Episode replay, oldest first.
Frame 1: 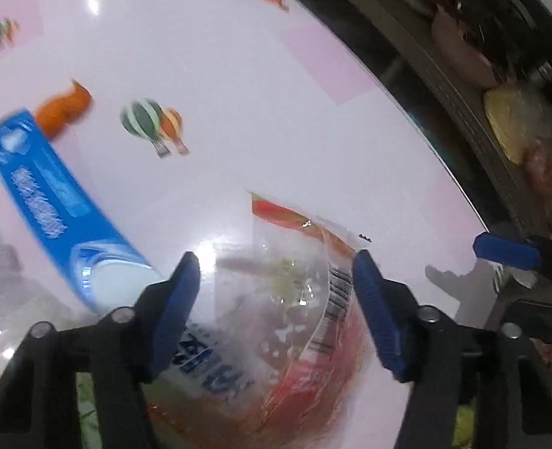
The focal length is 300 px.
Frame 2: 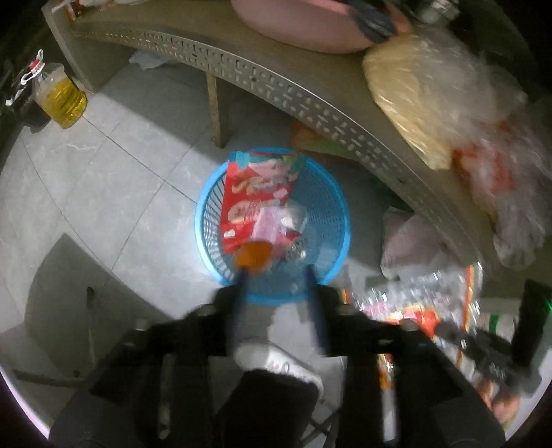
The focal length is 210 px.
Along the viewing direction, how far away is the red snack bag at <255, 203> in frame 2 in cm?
36.5 centimeters
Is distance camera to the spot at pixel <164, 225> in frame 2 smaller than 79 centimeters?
yes
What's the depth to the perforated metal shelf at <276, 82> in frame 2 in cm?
20.4 centimeters
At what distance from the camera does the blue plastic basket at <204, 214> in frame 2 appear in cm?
30.9 centimeters
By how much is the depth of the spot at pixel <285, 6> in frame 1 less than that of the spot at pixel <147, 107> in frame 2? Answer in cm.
25.1 centimeters
